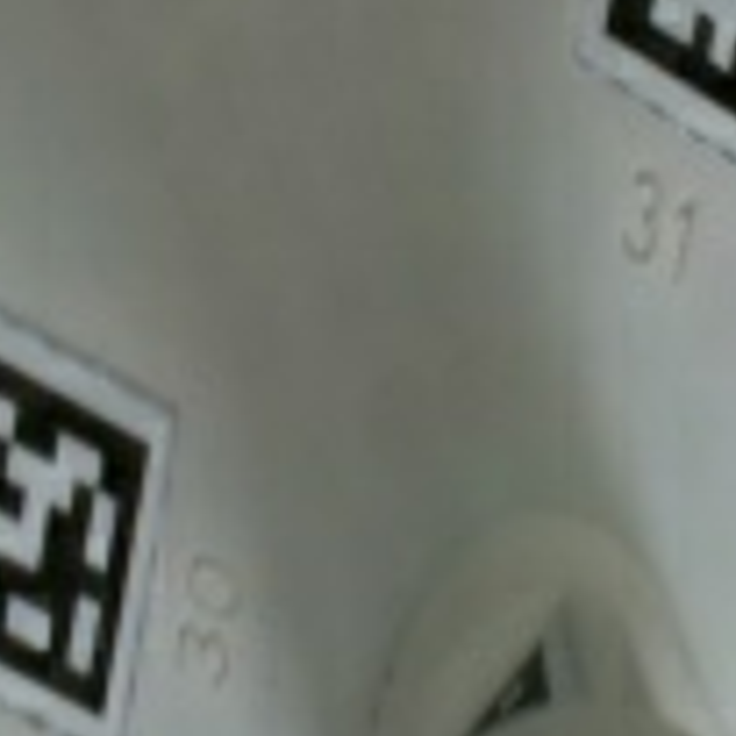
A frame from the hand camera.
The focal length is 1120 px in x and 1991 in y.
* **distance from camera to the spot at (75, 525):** 5 inches
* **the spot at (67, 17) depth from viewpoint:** 5 inches
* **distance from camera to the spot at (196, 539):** 5 inches
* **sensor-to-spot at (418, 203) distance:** 5 inches
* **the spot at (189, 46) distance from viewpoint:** 5 inches
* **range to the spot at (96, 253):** 5 inches
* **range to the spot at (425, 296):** 5 inches
